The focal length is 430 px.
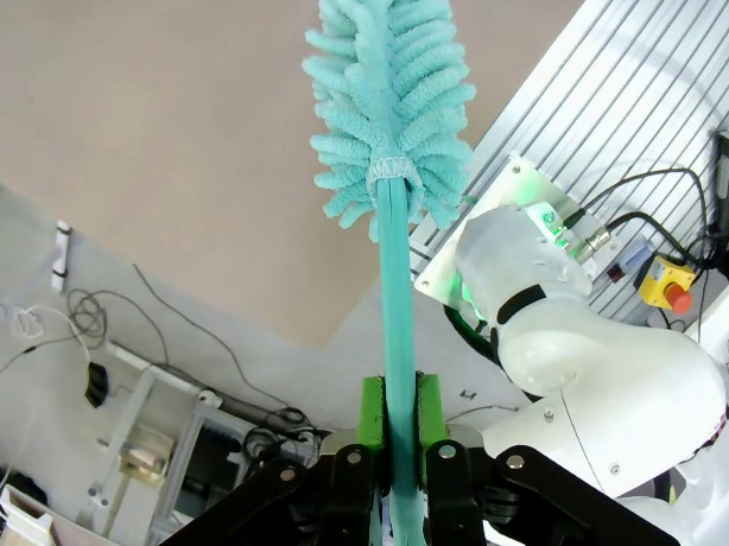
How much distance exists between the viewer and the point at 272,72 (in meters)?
0.357

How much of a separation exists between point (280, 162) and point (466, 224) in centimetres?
28.4

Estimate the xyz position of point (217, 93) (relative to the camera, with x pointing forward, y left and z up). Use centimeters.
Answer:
(36.6, 13.8, 16.9)

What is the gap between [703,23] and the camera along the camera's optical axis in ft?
1.292

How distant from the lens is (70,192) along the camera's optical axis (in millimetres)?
418

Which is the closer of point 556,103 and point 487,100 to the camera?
point 487,100

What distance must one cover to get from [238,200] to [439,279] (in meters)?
0.323

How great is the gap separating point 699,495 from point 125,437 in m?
1.842

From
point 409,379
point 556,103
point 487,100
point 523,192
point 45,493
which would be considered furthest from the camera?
point 45,493

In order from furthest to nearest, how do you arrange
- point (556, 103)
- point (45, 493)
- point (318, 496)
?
point (45, 493), point (556, 103), point (318, 496)

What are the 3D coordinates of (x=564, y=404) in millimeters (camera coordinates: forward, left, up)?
(297, -154, -101)

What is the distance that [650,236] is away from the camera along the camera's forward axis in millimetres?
572

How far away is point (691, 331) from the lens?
0.554 meters

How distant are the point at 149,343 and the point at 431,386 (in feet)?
6.098

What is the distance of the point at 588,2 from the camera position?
0.410 metres

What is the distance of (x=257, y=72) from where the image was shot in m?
0.358

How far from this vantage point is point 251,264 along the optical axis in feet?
1.528

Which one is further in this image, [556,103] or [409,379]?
[556,103]

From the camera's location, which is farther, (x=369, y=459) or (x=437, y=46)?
(x=437, y=46)

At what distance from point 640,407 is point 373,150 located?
0.861 feet

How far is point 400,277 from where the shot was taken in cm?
13.6

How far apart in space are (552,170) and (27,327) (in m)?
2.316

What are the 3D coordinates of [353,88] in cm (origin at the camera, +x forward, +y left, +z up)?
(13.9, 0.4, 6.3)
